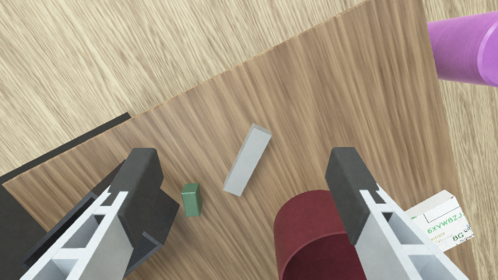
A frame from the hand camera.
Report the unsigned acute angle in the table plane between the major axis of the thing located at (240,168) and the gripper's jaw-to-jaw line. approximately 65°
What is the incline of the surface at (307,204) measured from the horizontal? approximately 86°
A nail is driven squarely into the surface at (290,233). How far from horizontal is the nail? approximately 2°
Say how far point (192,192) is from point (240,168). approximately 72mm
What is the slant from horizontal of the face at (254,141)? approximately 0°
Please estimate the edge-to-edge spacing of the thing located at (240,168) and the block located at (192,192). approximately 36mm
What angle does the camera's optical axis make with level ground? approximately 70°
